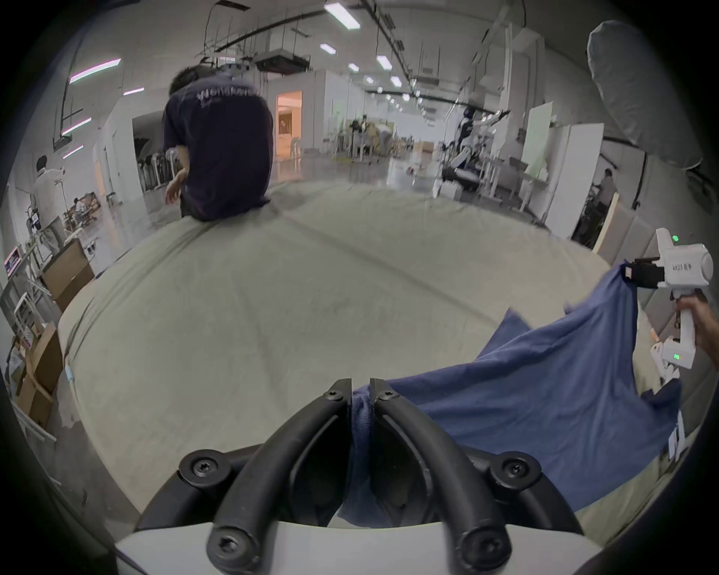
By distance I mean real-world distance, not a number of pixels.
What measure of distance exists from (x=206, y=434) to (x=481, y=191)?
466.7 centimetres

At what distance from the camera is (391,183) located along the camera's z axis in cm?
326.5

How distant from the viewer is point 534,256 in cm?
51.2

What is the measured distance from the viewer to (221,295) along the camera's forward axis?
1.001 feet

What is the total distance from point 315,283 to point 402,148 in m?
6.681

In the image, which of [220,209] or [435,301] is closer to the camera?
[435,301]

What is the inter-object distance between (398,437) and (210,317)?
316 mm

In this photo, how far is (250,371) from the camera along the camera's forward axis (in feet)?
0.706

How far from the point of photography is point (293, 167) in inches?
168.08

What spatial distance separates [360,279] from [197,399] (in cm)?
29.7

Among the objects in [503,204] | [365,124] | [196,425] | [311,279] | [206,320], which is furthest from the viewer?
[365,124]

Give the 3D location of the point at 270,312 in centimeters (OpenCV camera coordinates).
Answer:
(-12.8, 3.4, 28.8)

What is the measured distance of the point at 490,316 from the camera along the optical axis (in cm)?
31.0

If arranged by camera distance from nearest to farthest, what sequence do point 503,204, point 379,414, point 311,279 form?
1. point 379,414
2. point 311,279
3. point 503,204

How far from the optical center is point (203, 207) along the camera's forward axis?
0.533 metres

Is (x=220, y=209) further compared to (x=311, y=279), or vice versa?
(x=220, y=209)

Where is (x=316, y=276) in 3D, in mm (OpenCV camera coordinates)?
(-73, -20, 358)

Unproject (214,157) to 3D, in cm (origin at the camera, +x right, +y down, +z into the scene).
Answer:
(-41.7, -37.7, 44.3)

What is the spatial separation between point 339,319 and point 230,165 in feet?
1.916

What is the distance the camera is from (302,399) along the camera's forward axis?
19.8 cm

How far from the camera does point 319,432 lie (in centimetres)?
6.5

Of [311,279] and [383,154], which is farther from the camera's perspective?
[383,154]

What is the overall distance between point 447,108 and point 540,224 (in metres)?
4.531
